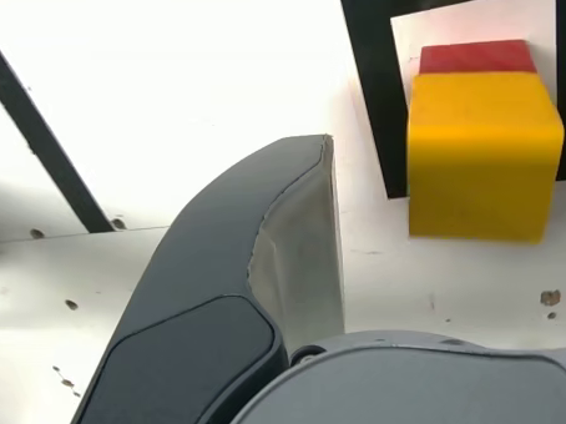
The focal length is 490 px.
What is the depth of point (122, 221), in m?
0.290
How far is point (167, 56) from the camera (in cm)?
22.2
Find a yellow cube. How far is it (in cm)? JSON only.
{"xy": [484, 129], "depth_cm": 12.8}
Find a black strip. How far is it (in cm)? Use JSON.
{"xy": [21, 116], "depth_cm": 25.8}
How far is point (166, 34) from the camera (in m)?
0.216
